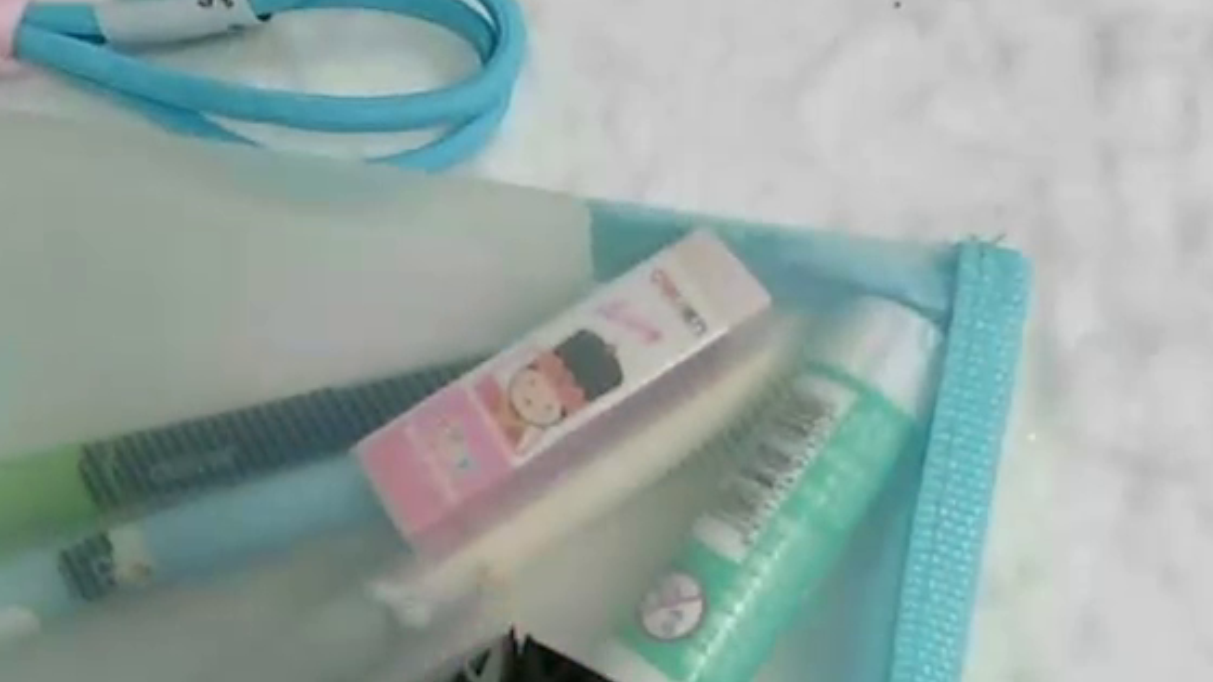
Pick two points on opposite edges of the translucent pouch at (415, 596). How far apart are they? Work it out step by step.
Physical size ≈ 15.7 cm
Edges: (12, 543), (959, 668)
Apparent size = sqrt((959 - 12)^2 + (668 - 543)^2) = 955 px
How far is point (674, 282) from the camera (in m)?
0.161
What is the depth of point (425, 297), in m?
0.179
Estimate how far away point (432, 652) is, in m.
0.159
